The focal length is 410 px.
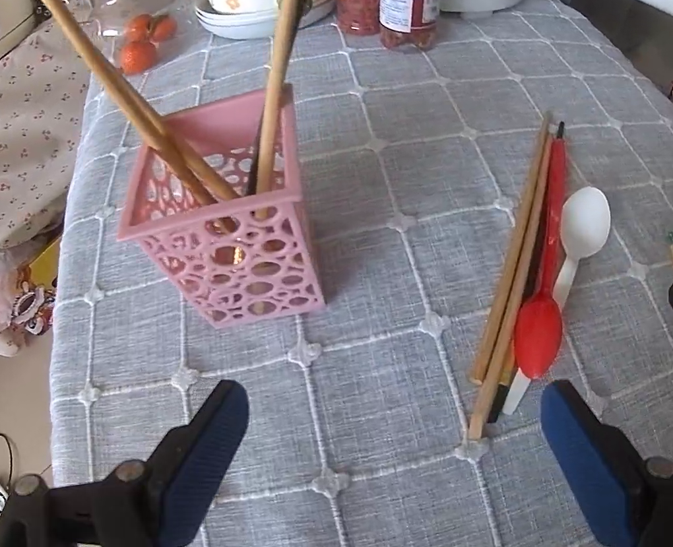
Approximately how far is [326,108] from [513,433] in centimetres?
26.8

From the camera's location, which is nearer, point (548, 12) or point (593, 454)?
point (593, 454)

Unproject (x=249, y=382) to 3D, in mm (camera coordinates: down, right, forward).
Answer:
(58, -48, 211)

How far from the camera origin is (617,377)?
18.1cm

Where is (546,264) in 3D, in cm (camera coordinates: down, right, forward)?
(-0.6, 12.1, 21.3)

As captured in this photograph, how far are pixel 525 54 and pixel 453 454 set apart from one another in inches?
14.68

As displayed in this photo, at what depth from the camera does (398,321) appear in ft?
0.713

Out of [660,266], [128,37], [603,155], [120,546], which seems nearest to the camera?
[120,546]

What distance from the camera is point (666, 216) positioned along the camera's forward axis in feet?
0.748

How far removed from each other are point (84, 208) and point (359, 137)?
0.760ft

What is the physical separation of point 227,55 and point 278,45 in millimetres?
268

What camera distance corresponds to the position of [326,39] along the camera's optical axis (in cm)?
36.8

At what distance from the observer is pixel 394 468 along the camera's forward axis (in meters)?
0.179

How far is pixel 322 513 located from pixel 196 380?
0.323ft

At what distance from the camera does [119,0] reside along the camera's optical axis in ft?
1.020

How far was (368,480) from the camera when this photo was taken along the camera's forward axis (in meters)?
0.177

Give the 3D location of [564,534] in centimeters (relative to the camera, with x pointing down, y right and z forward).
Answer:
(13.0, 10.7, 14.6)

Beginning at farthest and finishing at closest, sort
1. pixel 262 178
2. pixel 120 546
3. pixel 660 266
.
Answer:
pixel 660 266, pixel 262 178, pixel 120 546

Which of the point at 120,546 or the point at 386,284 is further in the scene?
the point at 386,284

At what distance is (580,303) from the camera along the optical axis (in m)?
0.207

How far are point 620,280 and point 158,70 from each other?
473 millimetres

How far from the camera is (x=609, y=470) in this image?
0.061 meters

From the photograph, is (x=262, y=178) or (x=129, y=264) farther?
(x=129, y=264)
